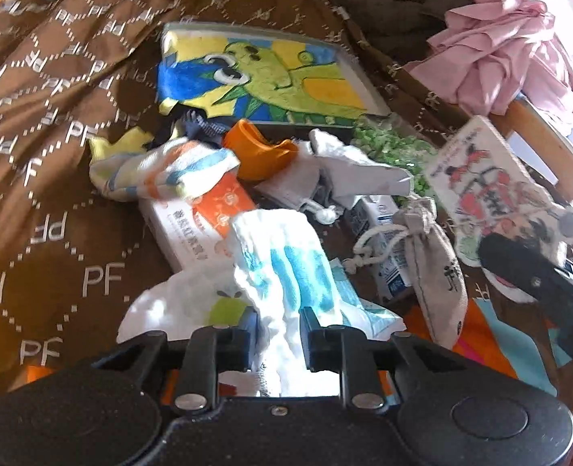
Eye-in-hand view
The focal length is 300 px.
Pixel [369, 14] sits 637 mm from the camera.
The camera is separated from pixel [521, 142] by 464 mm.
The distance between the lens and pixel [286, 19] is 515 mm.
